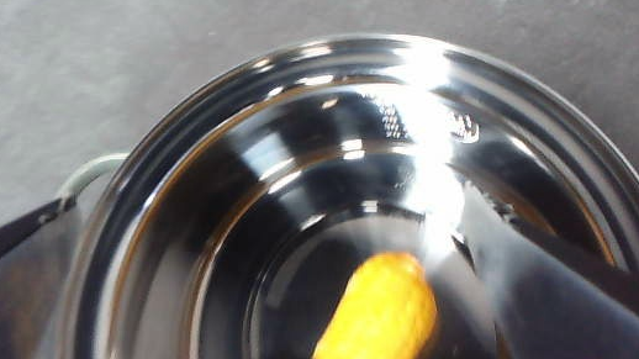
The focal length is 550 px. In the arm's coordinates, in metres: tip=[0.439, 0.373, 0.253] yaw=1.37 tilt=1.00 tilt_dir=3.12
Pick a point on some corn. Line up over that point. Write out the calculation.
Corn: pixel (376, 326)
Where the gripper would land: (357, 334)
Gap right in the image ≈ 0.009 m
Gap up in the image ≈ 0.003 m
Image right, in the arm's axes = (cos(yaw), sin(yaw)) = (cos(1.37), sin(1.37)) = (0.199, 0.980)
Image up, in the arm's axes = (-sin(yaw), cos(yaw)) = (-0.980, 0.199)
Move = gap right · image right + gap up · image up = 0.009 · (0.199, 0.980) + 0.003 · (-0.980, 0.199) = (-0.001, 0.009) m
Target = tip + move = (0.439, 0.373) + (-0.001, 0.009) = (0.438, 0.382) m
Distance to move = √((-0.001)² + 0.009²) = 0.009 m
Lined up already (within 0.02 m)? 0.009 < 0.02, so yes
